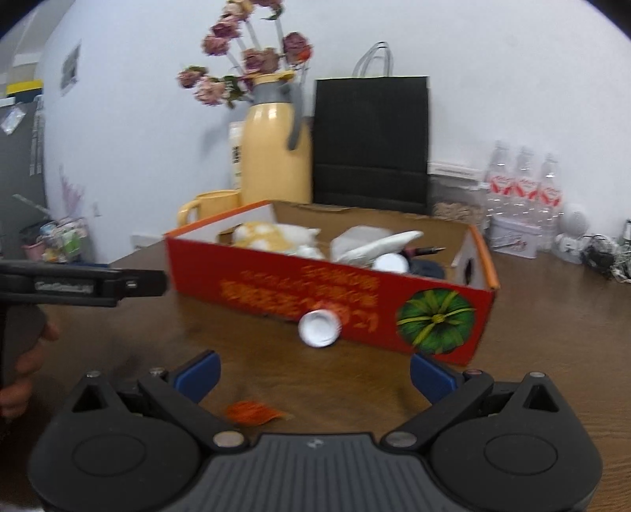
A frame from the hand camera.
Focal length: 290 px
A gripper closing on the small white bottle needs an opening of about 3.5 cm.
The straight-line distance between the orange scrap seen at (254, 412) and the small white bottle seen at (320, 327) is 9.3 cm.
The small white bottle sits 23.7 cm from the camera.
